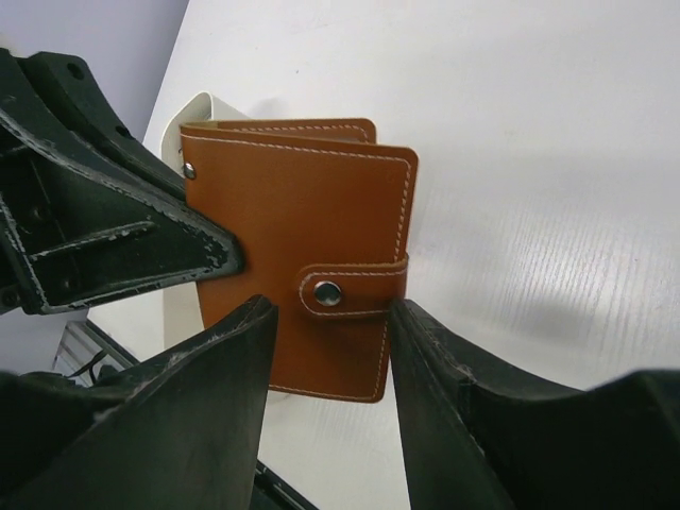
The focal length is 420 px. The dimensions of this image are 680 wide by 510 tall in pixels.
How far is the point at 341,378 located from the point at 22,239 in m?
0.133

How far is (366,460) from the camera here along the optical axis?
0.322m

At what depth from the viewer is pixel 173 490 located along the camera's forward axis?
0.216 ft

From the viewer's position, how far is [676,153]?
0.804 feet

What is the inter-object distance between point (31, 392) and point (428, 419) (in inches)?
2.78

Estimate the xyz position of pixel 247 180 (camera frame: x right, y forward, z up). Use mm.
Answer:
(-32, 147, 25)

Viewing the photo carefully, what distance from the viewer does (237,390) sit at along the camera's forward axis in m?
0.095

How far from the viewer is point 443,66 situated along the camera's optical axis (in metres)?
0.362

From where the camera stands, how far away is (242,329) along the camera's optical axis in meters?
0.104

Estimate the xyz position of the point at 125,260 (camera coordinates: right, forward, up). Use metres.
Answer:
(-0.084, 0.165, -0.004)

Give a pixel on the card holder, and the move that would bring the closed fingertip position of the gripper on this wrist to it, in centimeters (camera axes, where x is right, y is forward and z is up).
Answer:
(308, 223), offset (-0.8, -0.2, 2.9)

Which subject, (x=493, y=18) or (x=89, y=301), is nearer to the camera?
(x=89, y=301)

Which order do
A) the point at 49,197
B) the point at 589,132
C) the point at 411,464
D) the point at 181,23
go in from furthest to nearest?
the point at 181,23, the point at 589,132, the point at 49,197, the point at 411,464

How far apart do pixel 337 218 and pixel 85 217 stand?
9.9cm

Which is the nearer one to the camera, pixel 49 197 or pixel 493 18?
pixel 49 197

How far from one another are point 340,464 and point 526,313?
189 mm

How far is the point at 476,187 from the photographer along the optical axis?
318mm

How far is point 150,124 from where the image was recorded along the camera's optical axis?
721mm
